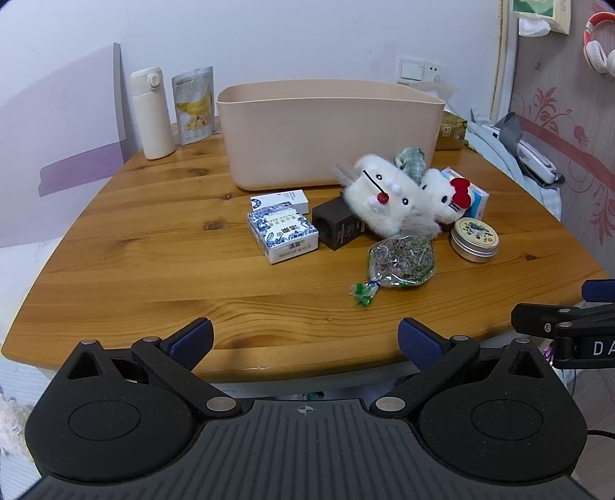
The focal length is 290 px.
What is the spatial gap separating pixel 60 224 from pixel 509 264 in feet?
3.65

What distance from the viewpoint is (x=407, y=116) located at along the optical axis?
0.30 m

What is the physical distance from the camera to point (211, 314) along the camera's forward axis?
21.2cm

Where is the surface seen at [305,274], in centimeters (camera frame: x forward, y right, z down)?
(24.6, 0.0, 1.9)

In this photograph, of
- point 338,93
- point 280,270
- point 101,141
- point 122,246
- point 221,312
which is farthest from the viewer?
point 101,141

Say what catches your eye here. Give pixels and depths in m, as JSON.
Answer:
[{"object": "beige bin", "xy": [330, 130], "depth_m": 0.298}, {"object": "fluffy white plush", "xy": [388, 199], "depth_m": 0.237}, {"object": "dark brown block", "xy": [338, 224], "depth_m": 0.251}, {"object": "blue-and-white patterned pack", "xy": [283, 235], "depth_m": 0.250}, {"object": "cream flask", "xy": [152, 114], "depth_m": 0.422}, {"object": "wooden worktop", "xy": [154, 269], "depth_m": 0.251}]

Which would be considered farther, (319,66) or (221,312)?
(319,66)

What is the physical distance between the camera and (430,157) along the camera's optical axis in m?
0.35

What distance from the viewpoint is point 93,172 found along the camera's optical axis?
0.63 m

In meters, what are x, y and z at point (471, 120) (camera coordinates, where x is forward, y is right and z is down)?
(0.804, 0.577, -0.460)

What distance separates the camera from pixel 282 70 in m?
0.66

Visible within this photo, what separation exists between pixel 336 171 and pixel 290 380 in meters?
0.18

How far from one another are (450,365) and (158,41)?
879 millimetres

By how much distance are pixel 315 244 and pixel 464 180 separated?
6.81 inches

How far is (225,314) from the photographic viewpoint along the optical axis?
0.21m

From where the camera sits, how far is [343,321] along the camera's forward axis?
0.21 m

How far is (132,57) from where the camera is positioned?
0.55 meters

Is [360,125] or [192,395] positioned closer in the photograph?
[192,395]
